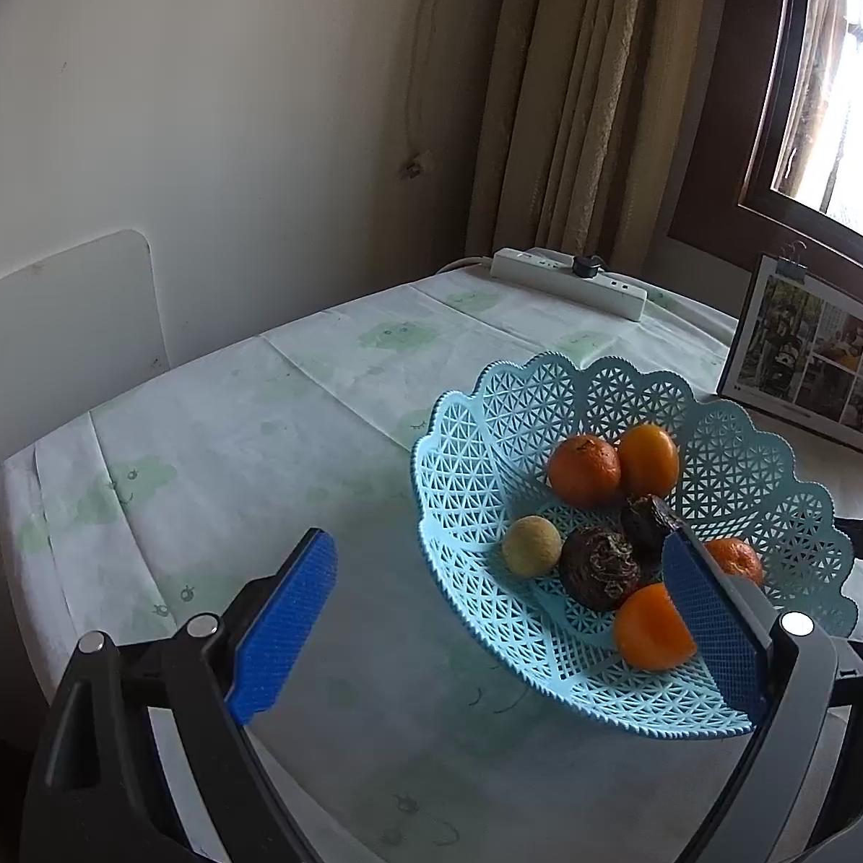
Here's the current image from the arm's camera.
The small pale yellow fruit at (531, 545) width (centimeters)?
Somewhere near 2.8 cm.
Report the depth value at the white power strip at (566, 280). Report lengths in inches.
19.3 in, roughly.
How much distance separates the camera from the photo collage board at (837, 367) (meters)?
0.342 m or so.
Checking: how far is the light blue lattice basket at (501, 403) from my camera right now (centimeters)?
I'd say 23.1 cm.
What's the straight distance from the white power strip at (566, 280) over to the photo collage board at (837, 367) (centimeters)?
About 31.5 cm, straight-line.
